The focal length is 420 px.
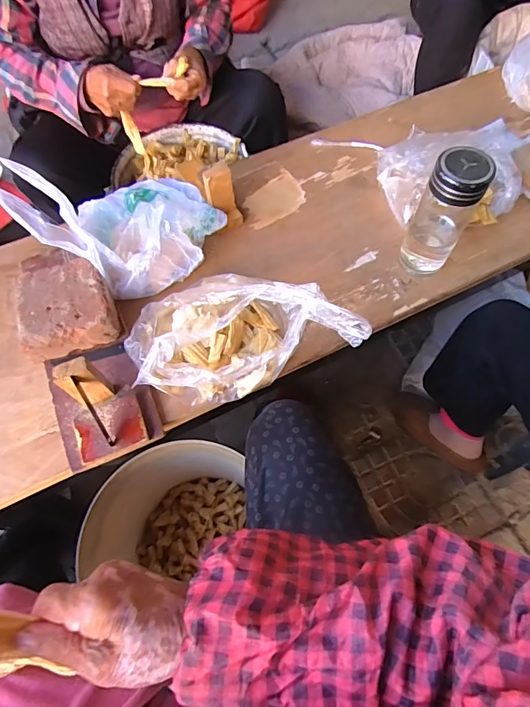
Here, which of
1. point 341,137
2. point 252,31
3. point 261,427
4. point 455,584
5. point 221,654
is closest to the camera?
point 221,654

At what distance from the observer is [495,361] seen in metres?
0.632

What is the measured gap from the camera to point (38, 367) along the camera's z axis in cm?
56.3

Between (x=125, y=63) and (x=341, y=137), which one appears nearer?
(x=341, y=137)

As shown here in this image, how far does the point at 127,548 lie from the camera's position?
0.770 meters

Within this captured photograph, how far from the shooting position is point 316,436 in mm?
497

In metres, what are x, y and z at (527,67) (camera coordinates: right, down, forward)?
(0.483, -0.527, 0.768)

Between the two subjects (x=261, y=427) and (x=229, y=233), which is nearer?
(x=261, y=427)

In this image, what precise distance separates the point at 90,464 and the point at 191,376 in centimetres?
16.0

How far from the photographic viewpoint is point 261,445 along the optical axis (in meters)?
0.494

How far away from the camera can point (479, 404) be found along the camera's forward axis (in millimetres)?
766

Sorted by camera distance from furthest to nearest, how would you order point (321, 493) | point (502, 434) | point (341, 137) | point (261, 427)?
1. point (502, 434)
2. point (341, 137)
3. point (261, 427)
4. point (321, 493)

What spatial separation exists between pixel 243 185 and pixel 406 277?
317mm

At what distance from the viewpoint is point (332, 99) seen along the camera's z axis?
1206mm

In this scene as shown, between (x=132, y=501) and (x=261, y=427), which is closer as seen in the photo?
(x=261, y=427)

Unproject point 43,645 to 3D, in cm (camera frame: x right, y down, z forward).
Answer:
(-13.3, 17.6, 25.1)

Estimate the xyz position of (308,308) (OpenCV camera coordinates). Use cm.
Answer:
(5.1, -5.4, 49.7)

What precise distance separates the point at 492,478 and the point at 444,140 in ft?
2.327

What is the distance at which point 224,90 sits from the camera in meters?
0.876

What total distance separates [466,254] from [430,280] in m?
0.078

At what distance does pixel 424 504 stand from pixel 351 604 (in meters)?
0.757

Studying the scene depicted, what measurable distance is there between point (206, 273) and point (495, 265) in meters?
0.447

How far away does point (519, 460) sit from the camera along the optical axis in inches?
36.65
